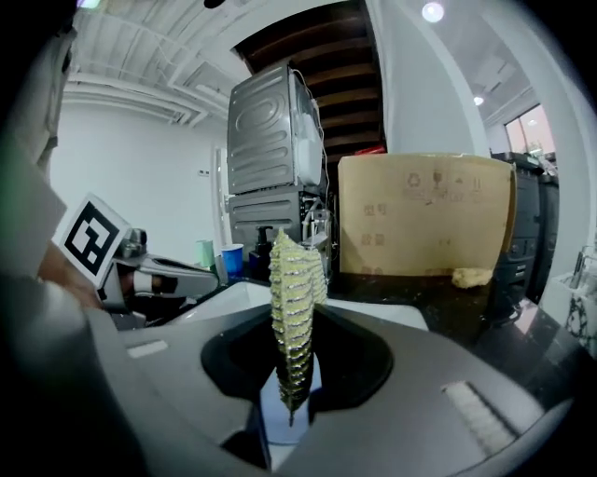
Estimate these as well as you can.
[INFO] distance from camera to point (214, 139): 194.8 centimetres
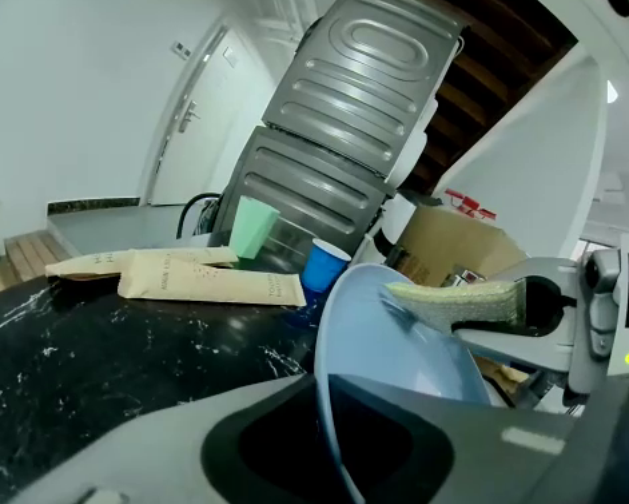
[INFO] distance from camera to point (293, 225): 68.4 centimetres
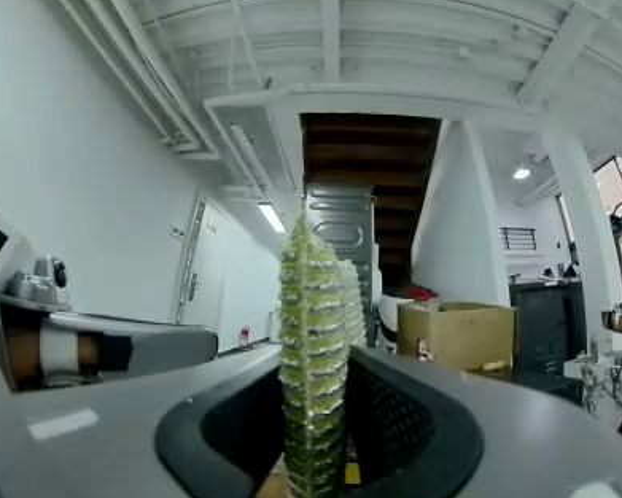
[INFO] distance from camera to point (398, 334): 151.1 centimetres
